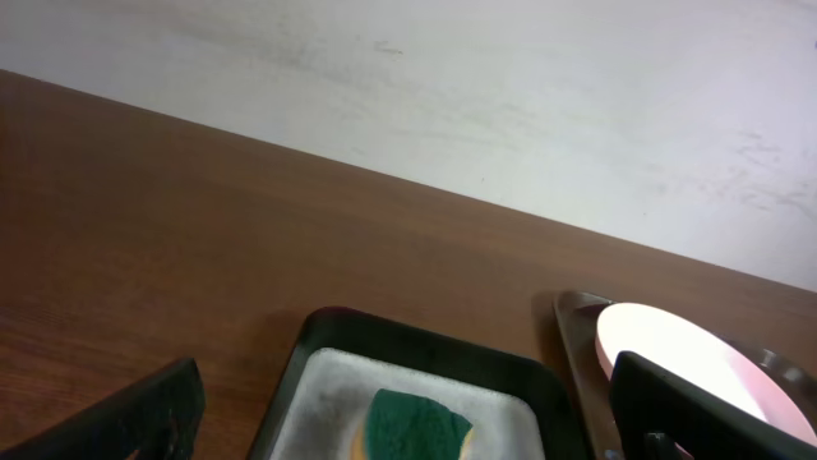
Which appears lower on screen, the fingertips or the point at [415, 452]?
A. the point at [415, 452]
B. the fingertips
A
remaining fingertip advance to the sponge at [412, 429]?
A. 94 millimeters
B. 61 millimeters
A
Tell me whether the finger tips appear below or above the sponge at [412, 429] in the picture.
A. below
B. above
B
